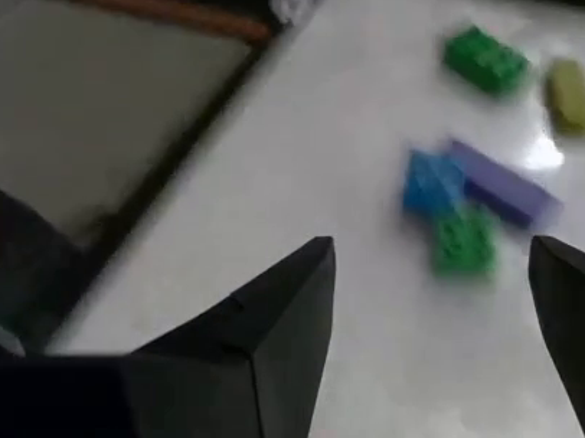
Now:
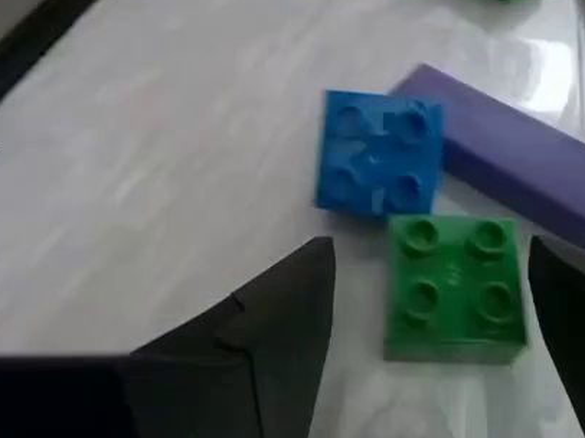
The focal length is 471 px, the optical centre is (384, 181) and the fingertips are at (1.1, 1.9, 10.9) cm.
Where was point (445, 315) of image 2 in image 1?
[461, 257]
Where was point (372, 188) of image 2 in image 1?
[428, 198]
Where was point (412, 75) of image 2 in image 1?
[452, 147]
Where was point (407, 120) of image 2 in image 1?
[445, 166]
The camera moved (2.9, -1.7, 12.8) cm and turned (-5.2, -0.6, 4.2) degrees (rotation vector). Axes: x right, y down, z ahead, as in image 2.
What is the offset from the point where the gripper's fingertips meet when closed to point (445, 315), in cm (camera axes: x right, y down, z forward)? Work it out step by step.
Match in image 1: (461, 257)
Lens distortion: small
With the camera's turn undone = (461, 257) rotated by (5.2, 0.6, -4.2) degrees = (469, 208)
Parallax in y = 208 − 315 = -107 px
Pixels from centre = 208 − 181 = 27 px
Depth = (focal length × move down − pixels from centre × move ahead) ÷ parallax = (471 × (-1.7) − 27 × 12.8) ÷ (-107) = (-800.7 − 345.6) ÷ (-107) = -1146.3 ÷ (-107) = 10.7 cm
Right of the camera = (x − centre x) × depth ÷ focal length = (445 − 384) × 10.7 ÷ 471 = 1.4 cm
Down from the camera = (y − centre y) × depth ÷ focal length = (315 − 181) × 10.7 ÷ 471 = 3.0 cm
From the fingertips = (right, down, depth) − fingertips = (1.4, 3.0, 10.7) − (1.1, 1.9, 10.9) = (0.3, 1.1, -0.2) cm
Would the fingertips close on that exact spot? maybe
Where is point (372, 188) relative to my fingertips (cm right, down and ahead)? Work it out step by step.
Match in image 1: (428, 198)
Lens distortion: small
With the camera's turn undone = (428, 198) rotated by (5.2, 0.6, -4.2) degrees = (433, 152)
Parallax in x = 433 − 372 = 61 px
Pixels from centre = 433 − 384 = 49 px
Depth = (focal length × move right − pixels from centre × move ahead) ÷ parallax = (471 × 2.9 − 49 × 12.8) ÷ 61 = (1365.9 − 627.2) ÷ 61 = 738.7 ÷ 61 = 12.1 cm
Right of the camera = (x − centre x) × depth ÷ focal length = (372 − 384) × 12.1 ÷ 471 = -0.3 cm
Down from the camera = (y − centre y) × depth ÷ focal length = (188 − 181) × 12.1 ÷ 471 = 0.2 cm
From the fingertips = (right, down, depth) − fingertips = (-0.3, 0.2, 12.1) − (1.1, 1.9, 10.9) = (-1.4, -1.7, 1.2) cm
Would the fingertips close on that exact spot? no
